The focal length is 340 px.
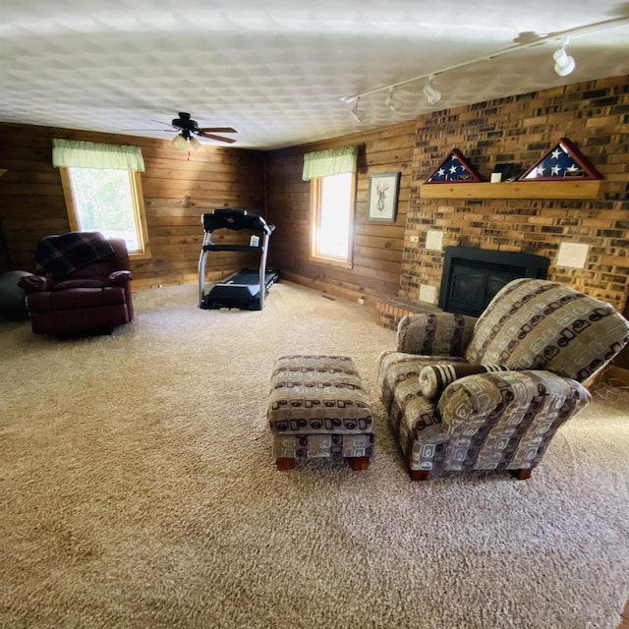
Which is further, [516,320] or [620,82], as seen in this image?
[620,82]

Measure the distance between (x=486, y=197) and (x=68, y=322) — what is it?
13.4 ft

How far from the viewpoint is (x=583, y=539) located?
1499mm

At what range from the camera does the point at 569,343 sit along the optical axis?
5.20ft

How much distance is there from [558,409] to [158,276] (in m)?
5.41

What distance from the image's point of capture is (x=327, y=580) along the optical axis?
1301 mm

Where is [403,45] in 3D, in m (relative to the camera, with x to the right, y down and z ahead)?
(0.53, -1.60, 2.05)

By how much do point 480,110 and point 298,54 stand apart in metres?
1.87

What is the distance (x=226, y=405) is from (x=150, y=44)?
7.65ft

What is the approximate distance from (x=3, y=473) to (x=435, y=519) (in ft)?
7.07

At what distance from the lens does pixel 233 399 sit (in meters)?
2.46

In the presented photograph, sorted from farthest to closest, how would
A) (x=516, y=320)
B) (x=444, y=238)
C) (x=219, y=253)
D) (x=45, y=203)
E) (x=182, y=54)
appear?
(x=219, y=253) → (x=45, y=203) → (x=444, y=238) → (x=182, y=54) → (x=516, y=320)

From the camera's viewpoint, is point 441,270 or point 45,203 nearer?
point 441,270

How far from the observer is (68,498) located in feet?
5.32

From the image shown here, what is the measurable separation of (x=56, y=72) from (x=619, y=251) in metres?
4.37

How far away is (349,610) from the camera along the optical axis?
3.94ft

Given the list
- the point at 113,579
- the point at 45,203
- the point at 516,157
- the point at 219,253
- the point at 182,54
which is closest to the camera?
the point at 113,579

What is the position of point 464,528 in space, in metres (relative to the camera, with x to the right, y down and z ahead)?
(0.67, 0.95, 1.53)

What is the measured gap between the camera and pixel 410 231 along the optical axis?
3.94 metres

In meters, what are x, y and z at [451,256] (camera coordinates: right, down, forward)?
(1.40, -0.60, 3.52)

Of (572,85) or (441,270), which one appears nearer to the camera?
(572,85)

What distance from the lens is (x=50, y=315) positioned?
3244 mm

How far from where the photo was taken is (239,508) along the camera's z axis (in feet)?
5.22
